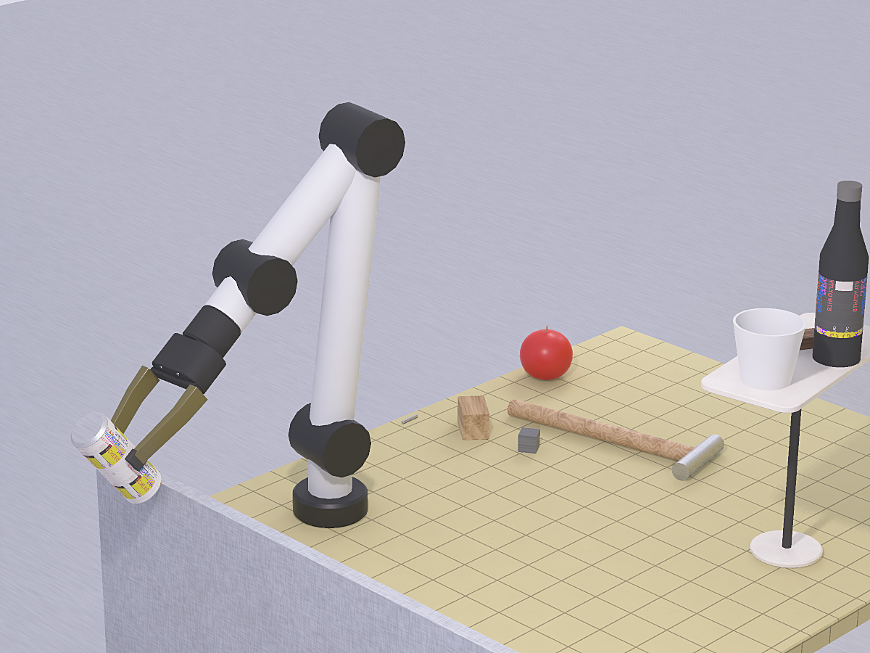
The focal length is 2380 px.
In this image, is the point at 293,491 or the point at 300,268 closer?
the point at 293,491

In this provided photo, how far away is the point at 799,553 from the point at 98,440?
0.914 meters

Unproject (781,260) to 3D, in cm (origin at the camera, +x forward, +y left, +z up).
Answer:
(594.2, -86.5, 16.5)

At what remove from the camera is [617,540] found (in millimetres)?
3134

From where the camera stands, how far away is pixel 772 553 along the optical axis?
3089mm

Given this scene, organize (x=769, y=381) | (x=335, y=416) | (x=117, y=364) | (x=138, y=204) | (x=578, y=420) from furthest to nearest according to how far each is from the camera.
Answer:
(x=138, y=204), (x=117, y=364), (x=578, y=420), (x=335, y=416), (x=769, y=381)

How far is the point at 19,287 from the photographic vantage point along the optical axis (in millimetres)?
5740

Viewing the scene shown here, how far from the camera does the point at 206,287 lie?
5.748 metres

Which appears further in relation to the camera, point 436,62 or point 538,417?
point 436,62

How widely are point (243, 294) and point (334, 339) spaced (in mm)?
146

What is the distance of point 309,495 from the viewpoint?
317.1cm

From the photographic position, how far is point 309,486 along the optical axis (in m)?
3.176

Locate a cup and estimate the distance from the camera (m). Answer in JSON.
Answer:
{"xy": [768, 347], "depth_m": 2.876}

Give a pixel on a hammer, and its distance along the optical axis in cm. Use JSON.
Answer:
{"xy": [624, 437], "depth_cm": 338.1}

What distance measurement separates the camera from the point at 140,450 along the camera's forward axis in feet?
9.645

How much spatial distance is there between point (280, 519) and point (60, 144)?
3.730m

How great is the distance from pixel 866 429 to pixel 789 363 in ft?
1.961

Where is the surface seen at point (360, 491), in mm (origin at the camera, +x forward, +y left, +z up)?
(3184, 99, -220)

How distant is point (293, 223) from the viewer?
118.82 inches
